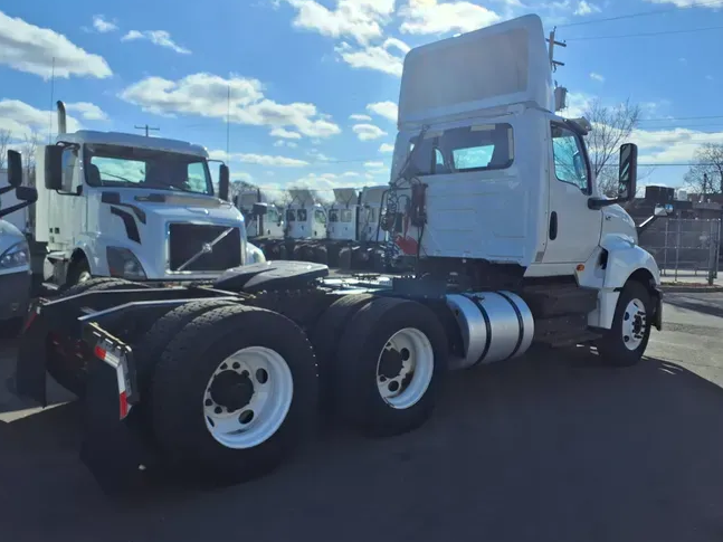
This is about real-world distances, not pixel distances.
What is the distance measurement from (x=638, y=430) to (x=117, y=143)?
7.77 metres

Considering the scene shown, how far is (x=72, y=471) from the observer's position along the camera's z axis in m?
3.97

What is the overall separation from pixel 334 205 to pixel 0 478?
27.7 m

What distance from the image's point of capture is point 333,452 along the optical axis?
4.43 metres

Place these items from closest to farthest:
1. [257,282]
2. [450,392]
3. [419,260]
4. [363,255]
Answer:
[257,282]
[450,392]
[419,260]
[363,255]

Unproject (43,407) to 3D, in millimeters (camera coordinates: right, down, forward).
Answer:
(-2608, 1117, 4768)

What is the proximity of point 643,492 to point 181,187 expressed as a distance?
293 inches

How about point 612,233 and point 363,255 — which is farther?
point 363,255

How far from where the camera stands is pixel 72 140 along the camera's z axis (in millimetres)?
8648

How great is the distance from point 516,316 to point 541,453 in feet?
5.74

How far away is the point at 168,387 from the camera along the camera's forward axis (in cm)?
338

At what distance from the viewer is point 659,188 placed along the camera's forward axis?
7.38 metres

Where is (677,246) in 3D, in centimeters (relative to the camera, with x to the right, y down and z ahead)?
(1102, -86, 2021)

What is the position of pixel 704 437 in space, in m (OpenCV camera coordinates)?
(2.94, 1.43, 4.97)

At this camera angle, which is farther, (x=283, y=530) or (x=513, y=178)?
(x=513, y=178)

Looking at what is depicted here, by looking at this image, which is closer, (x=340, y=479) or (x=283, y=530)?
(x=283, y=530)

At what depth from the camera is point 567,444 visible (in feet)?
15.6

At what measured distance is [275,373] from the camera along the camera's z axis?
3.99m

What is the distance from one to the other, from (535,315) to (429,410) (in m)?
2.19

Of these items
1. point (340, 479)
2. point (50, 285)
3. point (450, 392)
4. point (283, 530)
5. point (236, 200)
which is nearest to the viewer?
point (283, 530)

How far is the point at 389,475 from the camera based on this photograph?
13.3 ft

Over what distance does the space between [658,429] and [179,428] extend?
13.5 ft

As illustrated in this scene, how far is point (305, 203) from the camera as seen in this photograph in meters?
32.1
